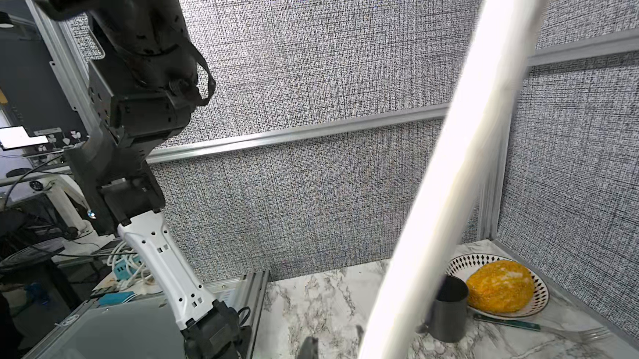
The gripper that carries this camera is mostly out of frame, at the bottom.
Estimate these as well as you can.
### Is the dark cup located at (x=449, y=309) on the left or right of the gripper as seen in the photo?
Right

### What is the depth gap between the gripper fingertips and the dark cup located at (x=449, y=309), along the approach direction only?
10.9 inches

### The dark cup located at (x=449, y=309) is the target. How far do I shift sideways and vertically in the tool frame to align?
Right by 8.2 inches, then down by 10.8 inches

